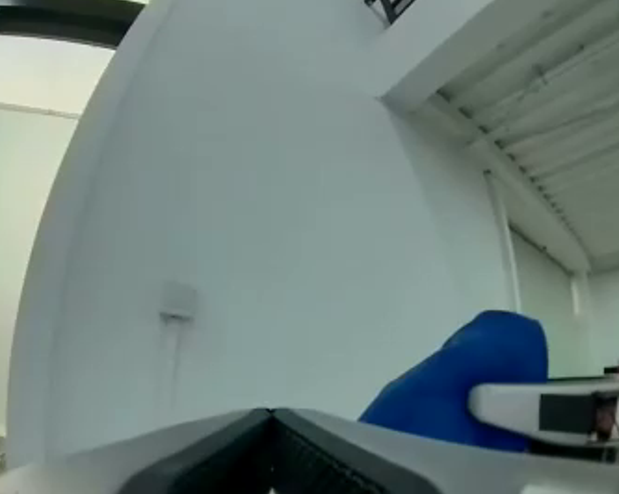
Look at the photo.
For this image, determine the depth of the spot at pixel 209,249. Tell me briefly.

The spot at pixel 209,249 sits about 27.8 inches away.

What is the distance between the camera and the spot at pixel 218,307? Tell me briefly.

About 26.6 inches.

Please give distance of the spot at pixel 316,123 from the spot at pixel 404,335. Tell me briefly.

I'd say 34.3 inches.

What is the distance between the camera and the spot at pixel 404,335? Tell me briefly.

The spot at pixel 404,335 sits about 39.4 inches away.

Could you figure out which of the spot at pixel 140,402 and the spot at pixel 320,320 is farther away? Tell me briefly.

The spot at pixel 320,320 is farther.

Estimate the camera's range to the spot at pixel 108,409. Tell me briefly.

Looks like 18.2 inches.

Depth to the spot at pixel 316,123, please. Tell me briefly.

Close to 42.1 inches.

